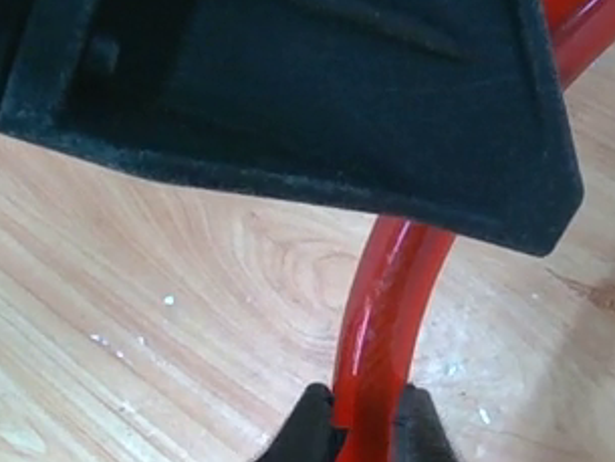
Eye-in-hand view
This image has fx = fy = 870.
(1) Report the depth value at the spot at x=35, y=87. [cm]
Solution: Roughly 8.5 cm from the viewpoint.
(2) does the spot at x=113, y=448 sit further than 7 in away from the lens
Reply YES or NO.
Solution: YES
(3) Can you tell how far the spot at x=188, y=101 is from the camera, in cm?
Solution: Around 10.2 cm.
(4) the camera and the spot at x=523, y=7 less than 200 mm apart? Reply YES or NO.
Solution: YES
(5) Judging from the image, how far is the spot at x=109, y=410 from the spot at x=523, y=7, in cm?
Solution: About 18.4 cm, straight-line.
